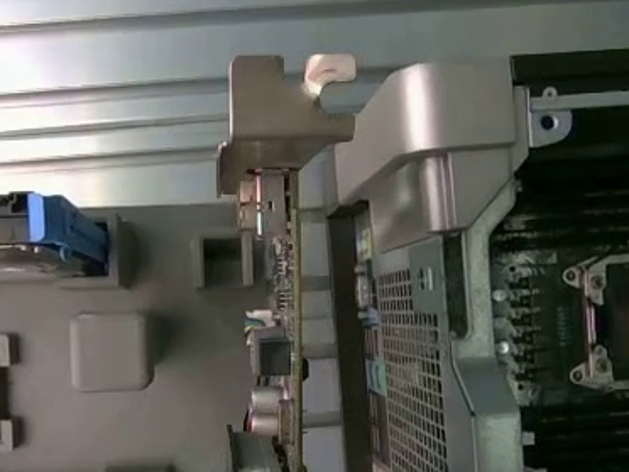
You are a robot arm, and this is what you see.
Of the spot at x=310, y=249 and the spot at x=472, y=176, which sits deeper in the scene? spot at x=310, y=249
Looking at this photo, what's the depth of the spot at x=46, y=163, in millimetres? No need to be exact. 379
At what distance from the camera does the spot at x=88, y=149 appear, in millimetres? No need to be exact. 383
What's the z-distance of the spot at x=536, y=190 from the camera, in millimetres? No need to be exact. 389
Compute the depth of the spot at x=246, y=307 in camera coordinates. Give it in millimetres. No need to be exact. 379
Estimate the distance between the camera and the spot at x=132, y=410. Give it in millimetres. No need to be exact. 363
